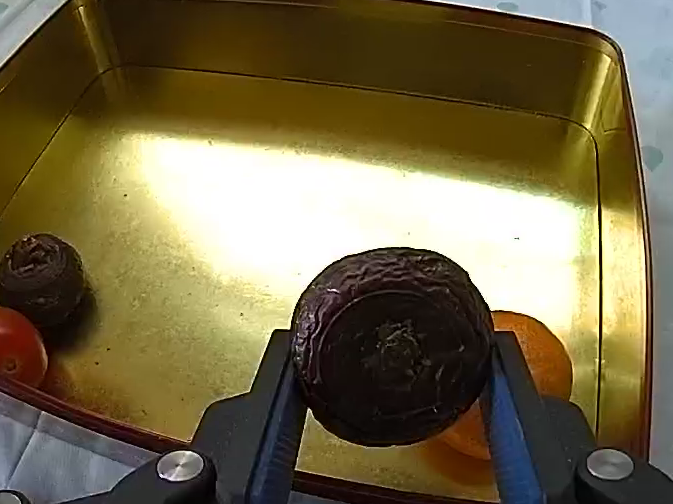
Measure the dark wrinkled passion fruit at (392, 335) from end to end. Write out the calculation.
True size ≈ 3.6 cm
Edge pixels: (392, 248), (392, 445)
Size in pixels = 445 - 248 = 197 px
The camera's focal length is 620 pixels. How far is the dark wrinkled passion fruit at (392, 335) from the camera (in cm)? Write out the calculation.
Distance = focal length * true size / size in pixels = 620 * 3.6 / 197 = 11.3 cm
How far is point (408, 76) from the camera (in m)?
0.26
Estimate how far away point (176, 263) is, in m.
0.21
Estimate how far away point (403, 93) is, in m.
0.26
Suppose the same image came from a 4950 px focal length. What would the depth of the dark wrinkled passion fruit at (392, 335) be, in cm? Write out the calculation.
Distance = focal length * true size / size in pixels = 4950 * 3.6 / 197 = 90.5 cm
